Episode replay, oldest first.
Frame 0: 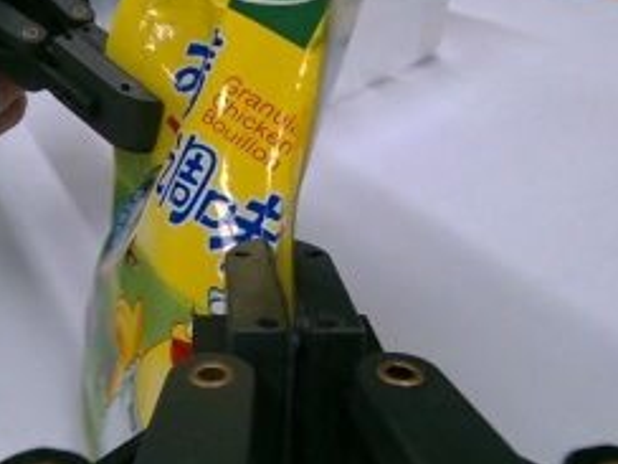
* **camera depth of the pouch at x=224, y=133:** 110 millimeters
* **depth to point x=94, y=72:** 157 millimeters
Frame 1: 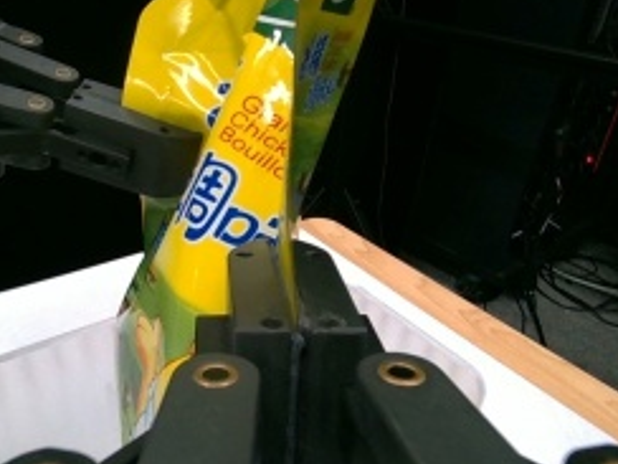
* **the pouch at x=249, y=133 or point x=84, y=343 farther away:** point x=84, y=343
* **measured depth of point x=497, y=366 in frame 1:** 405 millimeters
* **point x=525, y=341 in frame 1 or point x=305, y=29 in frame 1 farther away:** point x=525, y=341 in frame 1
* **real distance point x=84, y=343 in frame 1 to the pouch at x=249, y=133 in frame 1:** 191 millimeters
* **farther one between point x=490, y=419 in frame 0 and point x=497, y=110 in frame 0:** point x=497, y=110 in frame 0
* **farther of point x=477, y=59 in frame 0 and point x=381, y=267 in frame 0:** point x=477, y=59 in frame 0
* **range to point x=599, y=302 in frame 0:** 231 millimeters
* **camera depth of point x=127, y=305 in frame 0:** 123 millimeters
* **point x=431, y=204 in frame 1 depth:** 1742 millimeters
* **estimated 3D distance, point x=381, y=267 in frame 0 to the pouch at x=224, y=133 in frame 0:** 153 millimeters
